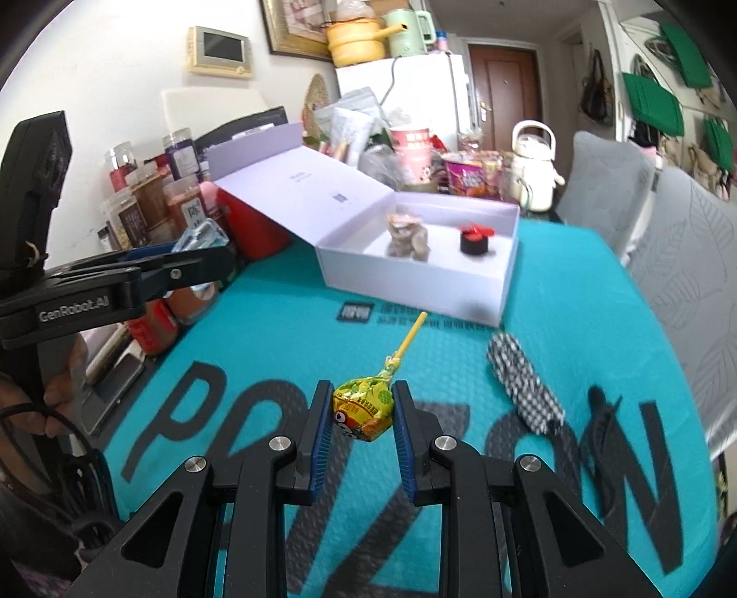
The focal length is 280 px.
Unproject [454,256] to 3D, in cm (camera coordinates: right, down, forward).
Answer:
(12.8, -8.0, 37.7)

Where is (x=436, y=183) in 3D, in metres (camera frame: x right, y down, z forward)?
(0.166, -0.292, 0.575)

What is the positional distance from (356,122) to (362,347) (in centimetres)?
57.9

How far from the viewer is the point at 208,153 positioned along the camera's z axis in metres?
0.331

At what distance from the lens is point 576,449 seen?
6.02 inches

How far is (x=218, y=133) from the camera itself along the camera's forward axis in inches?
16.69

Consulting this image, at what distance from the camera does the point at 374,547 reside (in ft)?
0.445

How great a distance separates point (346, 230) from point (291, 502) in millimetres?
355

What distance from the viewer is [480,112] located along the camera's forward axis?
281.0 cm

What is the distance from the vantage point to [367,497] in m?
0.165

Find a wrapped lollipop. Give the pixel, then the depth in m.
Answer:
(366, 407), 0.105 m

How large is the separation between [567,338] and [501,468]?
0.238m

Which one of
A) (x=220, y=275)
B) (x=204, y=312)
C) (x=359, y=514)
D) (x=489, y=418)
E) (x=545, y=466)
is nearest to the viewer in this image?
(x=545, y=466)

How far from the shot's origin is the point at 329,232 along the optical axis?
359 millimetres

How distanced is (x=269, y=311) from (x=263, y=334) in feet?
0.149

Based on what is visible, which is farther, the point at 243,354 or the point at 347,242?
the point at 347,242

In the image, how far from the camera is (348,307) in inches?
13.03

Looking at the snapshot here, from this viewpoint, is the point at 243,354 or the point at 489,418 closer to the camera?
the point at 489,418
